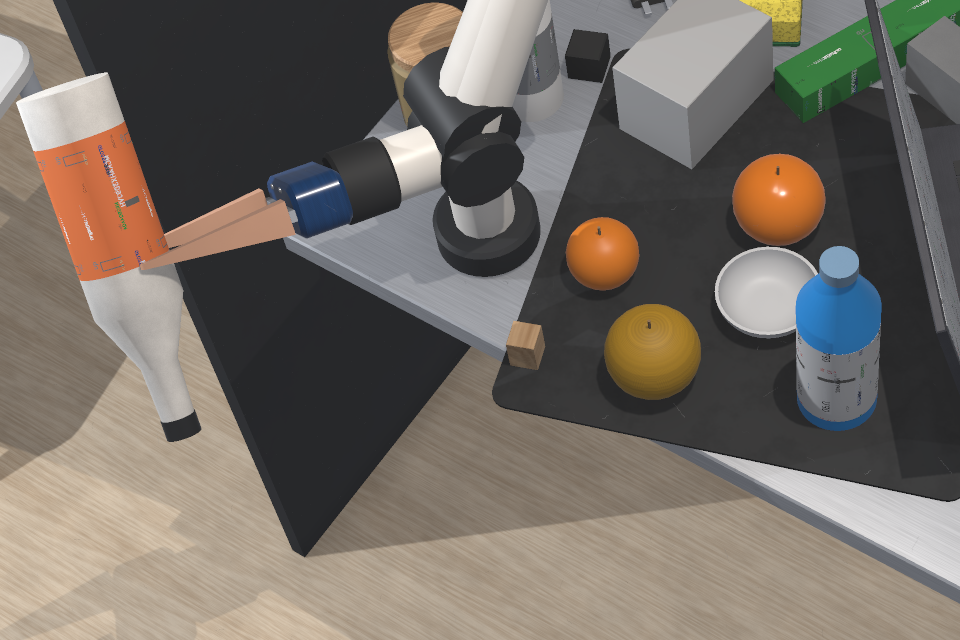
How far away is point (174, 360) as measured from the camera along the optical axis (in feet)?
5.764

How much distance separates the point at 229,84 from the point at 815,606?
38.98 inches

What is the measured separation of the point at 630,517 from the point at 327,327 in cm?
47.4

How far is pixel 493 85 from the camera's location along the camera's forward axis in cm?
173.8

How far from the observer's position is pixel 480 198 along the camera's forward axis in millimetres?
1809

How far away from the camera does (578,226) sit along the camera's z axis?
6.183 ft

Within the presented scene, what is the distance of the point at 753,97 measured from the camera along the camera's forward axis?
1.985 m

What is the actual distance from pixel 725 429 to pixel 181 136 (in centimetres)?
62.9

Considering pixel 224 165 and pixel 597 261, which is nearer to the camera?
pixel 597 261

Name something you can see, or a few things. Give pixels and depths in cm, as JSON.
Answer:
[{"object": "bottle", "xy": [837, 343], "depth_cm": 167.8}, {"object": "bowl", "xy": [762, 290], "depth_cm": 187.1}]

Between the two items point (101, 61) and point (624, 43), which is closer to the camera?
point (101, 61)

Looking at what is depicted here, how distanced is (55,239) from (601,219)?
1373 millimetres

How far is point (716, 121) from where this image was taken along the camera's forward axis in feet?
6.387

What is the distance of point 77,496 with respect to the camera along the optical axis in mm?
2809

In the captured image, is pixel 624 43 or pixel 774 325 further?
pixel 624 43

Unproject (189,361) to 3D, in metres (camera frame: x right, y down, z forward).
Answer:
(-0.392, 0.056, 2.904)

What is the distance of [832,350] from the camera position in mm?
1688

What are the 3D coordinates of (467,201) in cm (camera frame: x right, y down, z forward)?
(-1.0, -9.9, 180.3)
